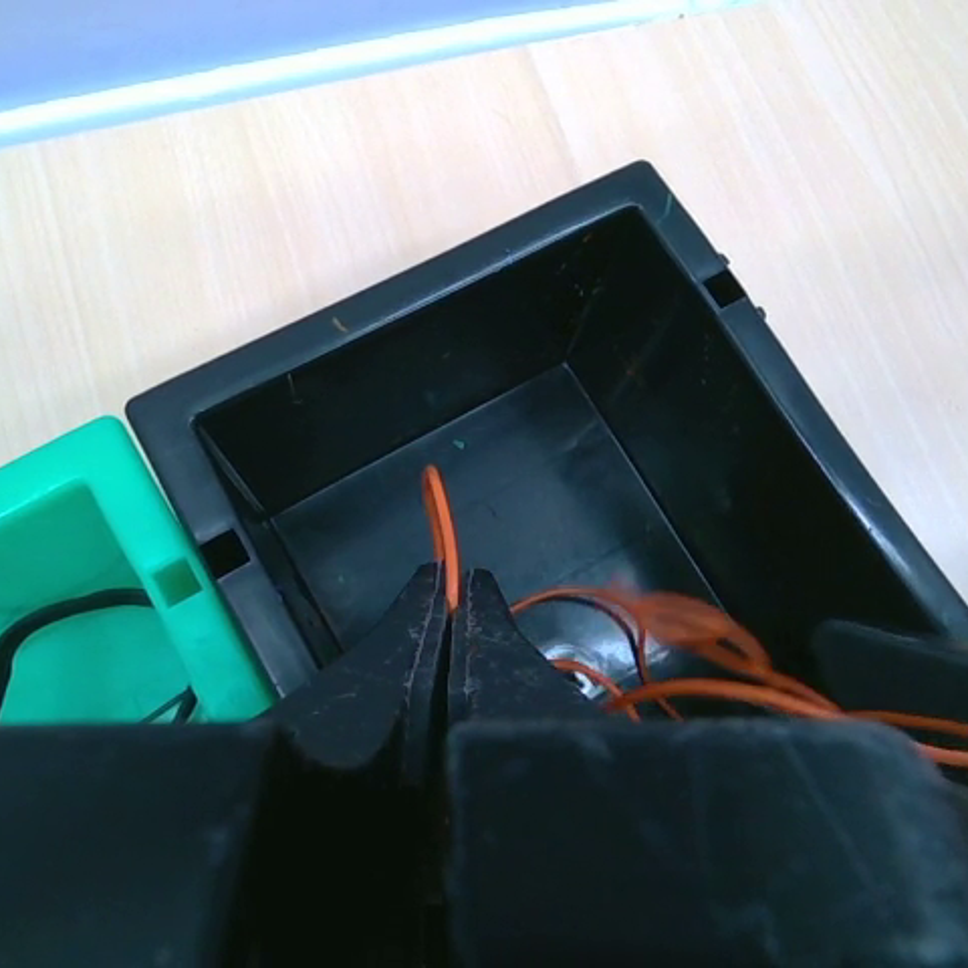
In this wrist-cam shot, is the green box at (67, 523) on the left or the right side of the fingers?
Left

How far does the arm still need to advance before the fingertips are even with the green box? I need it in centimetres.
1 cm

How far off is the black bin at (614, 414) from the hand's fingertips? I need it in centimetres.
9 cm

